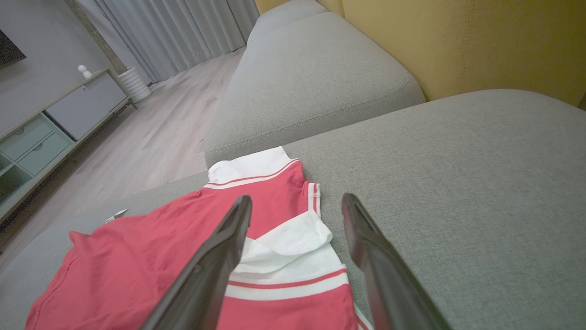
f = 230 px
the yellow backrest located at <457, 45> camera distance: 0.396 meters
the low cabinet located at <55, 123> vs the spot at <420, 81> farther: The low cabinet located at <55, 123>
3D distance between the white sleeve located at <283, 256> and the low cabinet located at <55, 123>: 2.524 meters
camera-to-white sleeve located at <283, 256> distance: 0.210 meters
